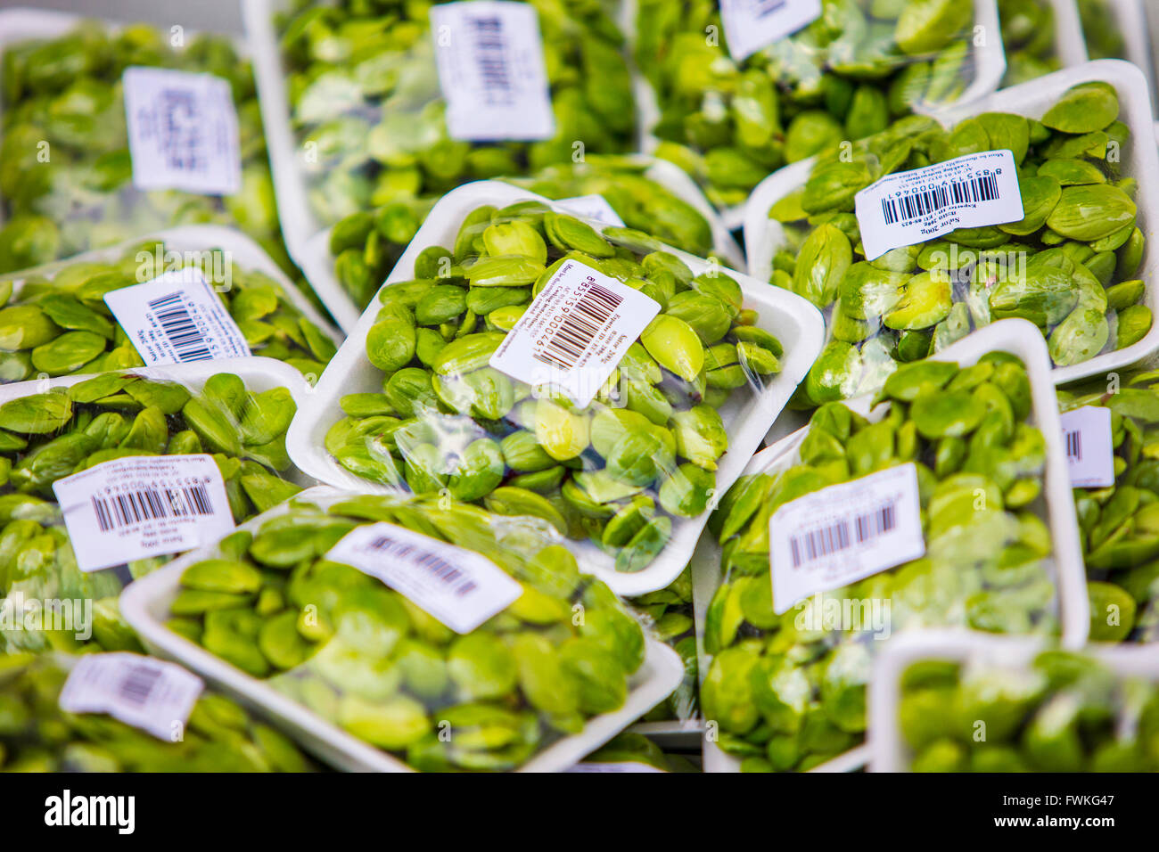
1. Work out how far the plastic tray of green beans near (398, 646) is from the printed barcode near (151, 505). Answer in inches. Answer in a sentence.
The real-world distance between the plastic tray of green beans near (398, 646) and the printed barcode near (151, 505) is approximately 3.8 inches.
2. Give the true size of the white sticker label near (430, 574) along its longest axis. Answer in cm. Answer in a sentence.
Measured end to end, the white sticker label near (430, 574) is approximately 4.7 centimetres.
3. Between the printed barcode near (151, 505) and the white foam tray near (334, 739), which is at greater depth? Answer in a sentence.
Between the printed barcode near (151, 505) and the white foam tray near (334, 739), the more distant from the lens is the printed barcode.
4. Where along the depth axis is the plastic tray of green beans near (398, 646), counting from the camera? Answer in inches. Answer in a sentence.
In this image, the depth of the plastic tray of green beans near (398, 646) is roughly 13.0 inches.
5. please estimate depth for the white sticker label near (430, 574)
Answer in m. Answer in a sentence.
The distance from the camera to the white sticker label near (430, 574) is 0.344 metres.
